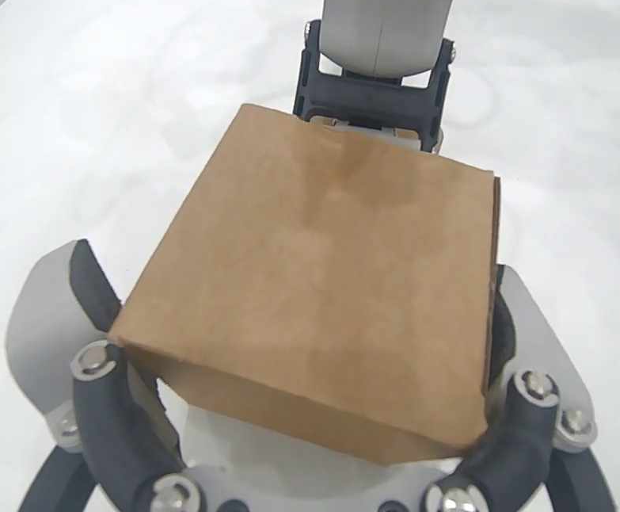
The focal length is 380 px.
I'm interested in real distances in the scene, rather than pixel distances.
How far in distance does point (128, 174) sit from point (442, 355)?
18.6 centimetres

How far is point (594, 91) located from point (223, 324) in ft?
1.070

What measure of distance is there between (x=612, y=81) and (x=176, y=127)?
1.060 feet

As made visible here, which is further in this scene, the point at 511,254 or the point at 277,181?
the point at 511,254

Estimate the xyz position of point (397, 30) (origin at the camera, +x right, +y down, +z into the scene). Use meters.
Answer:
(0.026, -0.068, 0.111)

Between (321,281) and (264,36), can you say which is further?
(264,36)

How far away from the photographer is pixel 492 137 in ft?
0.769

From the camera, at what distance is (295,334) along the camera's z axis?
82mm

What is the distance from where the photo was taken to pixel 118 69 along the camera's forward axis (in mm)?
247

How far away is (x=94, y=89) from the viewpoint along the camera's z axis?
9.28 inches

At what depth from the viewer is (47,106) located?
0.227 m

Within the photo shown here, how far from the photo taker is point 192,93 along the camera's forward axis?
238 millimetres

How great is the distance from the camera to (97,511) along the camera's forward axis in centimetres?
12.9

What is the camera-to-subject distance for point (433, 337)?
0.085m

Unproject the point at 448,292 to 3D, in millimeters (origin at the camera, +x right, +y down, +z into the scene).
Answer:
(33, 9, 90)

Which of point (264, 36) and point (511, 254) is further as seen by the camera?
point (264, 36)

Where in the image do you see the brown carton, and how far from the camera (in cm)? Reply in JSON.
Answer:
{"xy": [325, 288], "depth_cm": 8.7}

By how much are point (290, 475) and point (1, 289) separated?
0.150 m
